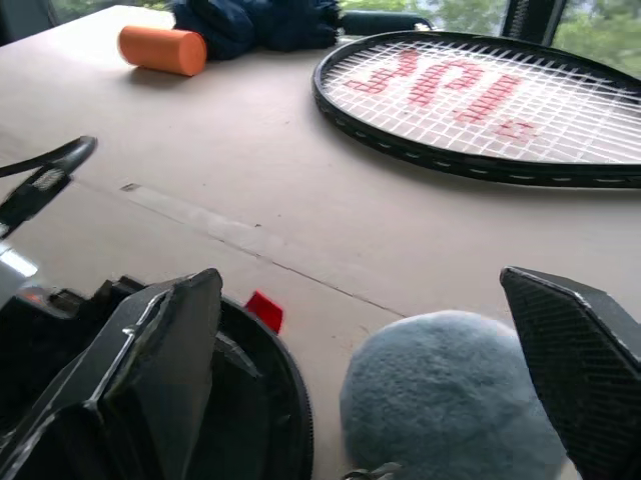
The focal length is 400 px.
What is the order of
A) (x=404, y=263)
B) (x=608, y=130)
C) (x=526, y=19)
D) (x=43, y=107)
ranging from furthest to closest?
(x=526, y=19)
(x=43, y=107)
(x=608, y=130)
(x=404, y=263)

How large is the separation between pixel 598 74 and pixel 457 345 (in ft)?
1.36

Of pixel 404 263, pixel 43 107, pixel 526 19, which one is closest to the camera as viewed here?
pixel 404 263

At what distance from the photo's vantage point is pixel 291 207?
0.932 feet

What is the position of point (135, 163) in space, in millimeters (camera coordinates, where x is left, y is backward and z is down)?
(153, -334, -65)

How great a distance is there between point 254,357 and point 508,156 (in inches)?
9.63

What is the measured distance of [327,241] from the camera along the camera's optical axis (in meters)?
0.26

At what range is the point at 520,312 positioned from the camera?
0.09 metres

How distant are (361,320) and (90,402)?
0.17m

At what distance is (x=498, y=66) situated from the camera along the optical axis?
421 millimetres

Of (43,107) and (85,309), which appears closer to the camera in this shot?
(85,309)

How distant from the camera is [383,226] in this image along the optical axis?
0.865 feet

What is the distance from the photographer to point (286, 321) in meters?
0.21

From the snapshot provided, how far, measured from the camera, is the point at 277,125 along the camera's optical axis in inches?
14.44

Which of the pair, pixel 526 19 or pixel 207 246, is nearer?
pixel 207 246

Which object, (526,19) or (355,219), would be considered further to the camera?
(526,19)

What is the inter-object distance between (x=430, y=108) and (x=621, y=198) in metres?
0.17

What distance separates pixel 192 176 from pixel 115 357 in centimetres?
27.4

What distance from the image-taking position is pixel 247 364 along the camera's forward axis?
182mm

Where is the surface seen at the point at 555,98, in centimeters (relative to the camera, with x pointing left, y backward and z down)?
(-22.4, -36.5, -13.3)

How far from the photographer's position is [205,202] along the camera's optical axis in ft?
0.96

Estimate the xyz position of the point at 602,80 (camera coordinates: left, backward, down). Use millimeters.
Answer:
(-283, -385, -158)
